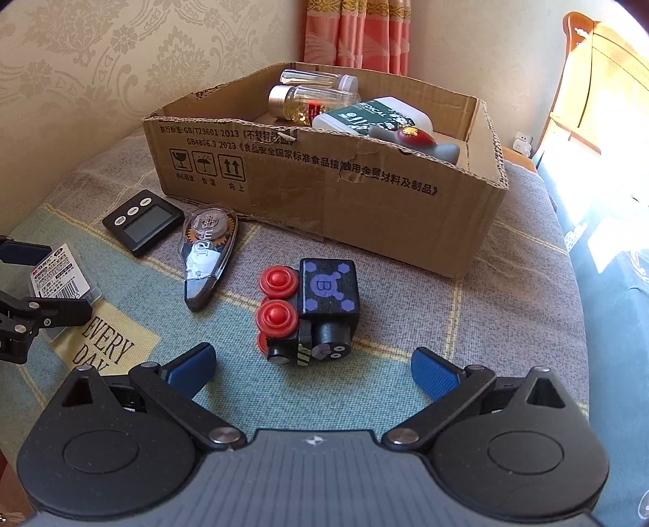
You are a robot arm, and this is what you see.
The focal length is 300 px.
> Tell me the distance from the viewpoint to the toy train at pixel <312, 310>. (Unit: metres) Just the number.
0.14
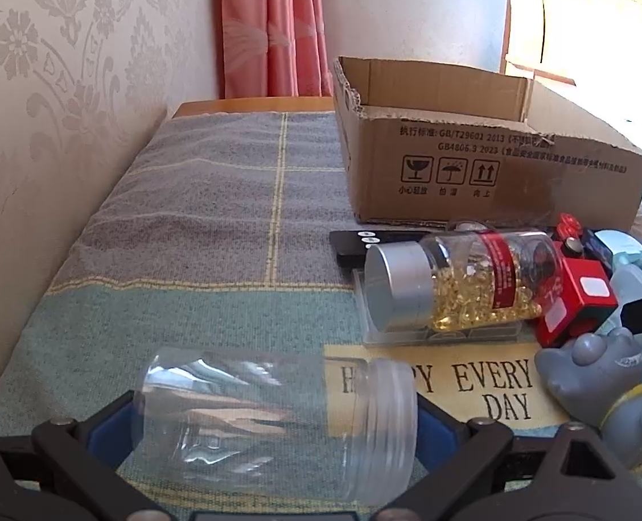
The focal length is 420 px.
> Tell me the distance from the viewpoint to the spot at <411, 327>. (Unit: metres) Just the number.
0.18
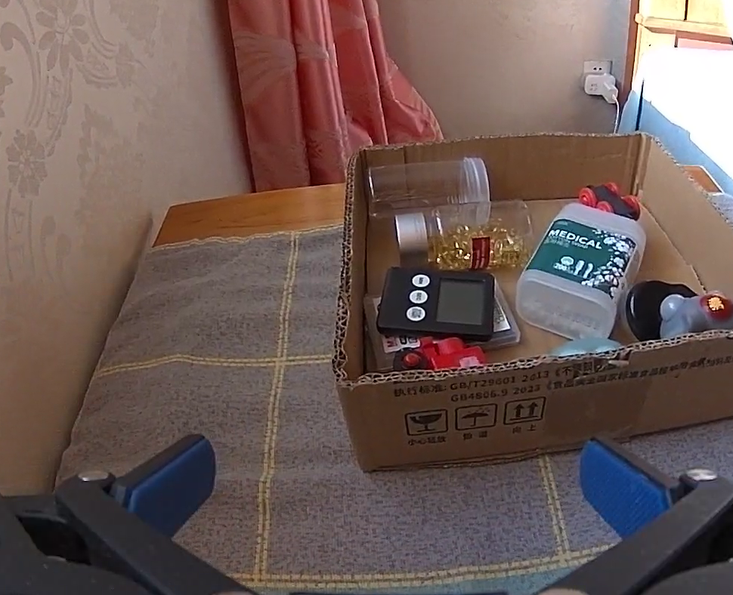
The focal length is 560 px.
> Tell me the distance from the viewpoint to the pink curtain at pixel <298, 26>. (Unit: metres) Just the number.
0.82
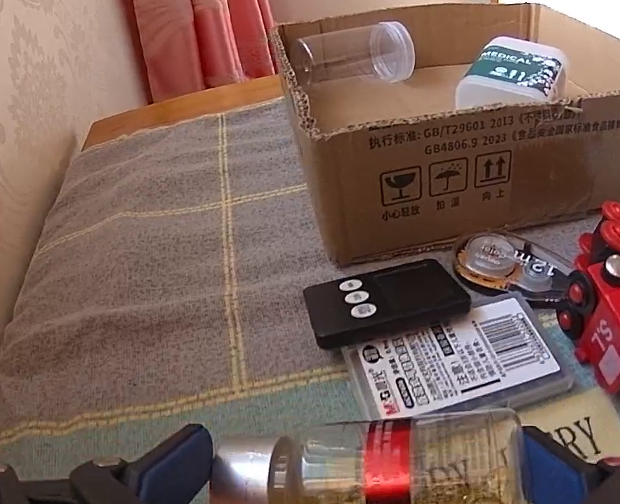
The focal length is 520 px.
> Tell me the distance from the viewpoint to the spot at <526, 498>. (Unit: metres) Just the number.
0.11
